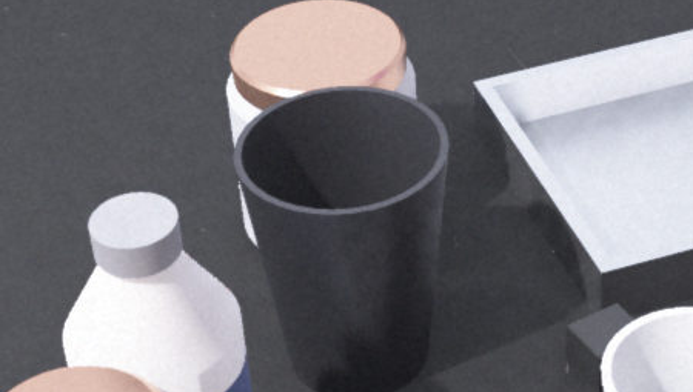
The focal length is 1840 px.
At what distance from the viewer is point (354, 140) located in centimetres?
76.3

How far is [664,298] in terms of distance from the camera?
0.793m

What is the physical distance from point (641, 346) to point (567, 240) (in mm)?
149

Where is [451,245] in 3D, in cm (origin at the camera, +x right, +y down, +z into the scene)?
(4.8, 2.2, 83.9)

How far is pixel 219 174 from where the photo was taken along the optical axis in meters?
0.893

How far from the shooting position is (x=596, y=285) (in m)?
0.782

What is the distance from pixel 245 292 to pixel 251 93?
96 millimetres

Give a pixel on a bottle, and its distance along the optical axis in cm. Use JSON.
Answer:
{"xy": [179, 354], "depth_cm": 62.1}

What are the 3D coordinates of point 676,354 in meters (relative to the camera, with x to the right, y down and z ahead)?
(0.120, 0.058, 0.670)

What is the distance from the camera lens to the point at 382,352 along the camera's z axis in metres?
0.746

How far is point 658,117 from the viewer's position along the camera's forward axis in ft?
2.952

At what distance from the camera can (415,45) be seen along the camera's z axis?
971 millimetres

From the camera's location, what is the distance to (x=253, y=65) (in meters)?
0.788
